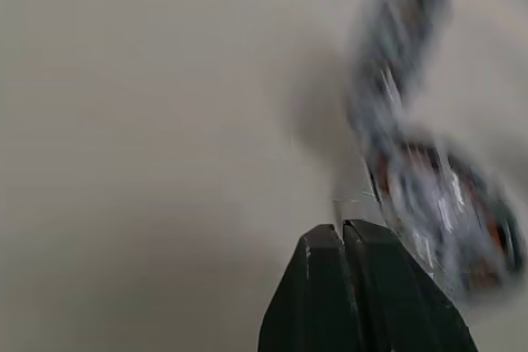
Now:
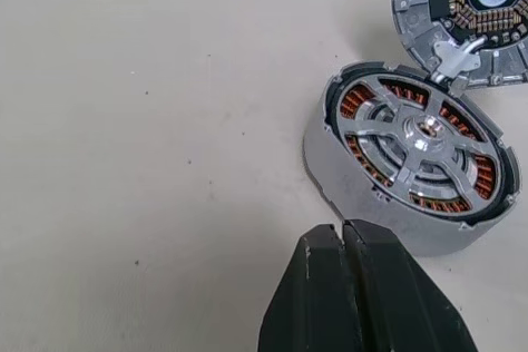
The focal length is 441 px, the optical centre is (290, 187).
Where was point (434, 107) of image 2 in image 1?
moved
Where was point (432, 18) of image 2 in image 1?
moved
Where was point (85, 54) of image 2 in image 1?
[134, 72]
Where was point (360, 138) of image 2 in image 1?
moved
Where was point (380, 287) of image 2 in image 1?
on the gripper
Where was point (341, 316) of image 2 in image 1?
on the gripper
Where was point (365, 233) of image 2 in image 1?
on the gripper
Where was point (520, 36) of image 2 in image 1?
moved
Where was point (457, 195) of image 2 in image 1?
moved
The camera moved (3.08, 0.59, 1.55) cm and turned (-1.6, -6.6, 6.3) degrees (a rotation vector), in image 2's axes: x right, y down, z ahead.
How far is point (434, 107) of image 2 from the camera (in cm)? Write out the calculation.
In image 1: it moved, so can't triangulate
Depth ≈ 19.1 cm
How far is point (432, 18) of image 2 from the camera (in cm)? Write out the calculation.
In image 1: it moved, so can't triangulate
Depth ≈ 19.7 cm
